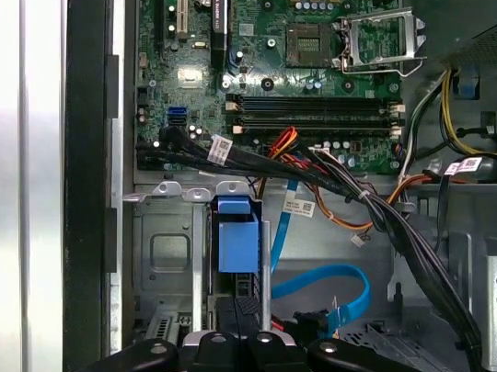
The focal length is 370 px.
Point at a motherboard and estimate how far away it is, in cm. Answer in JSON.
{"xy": [257, 43], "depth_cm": 33.6}
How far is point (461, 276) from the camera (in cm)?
26.1
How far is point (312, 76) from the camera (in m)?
0.337
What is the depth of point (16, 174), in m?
0.346
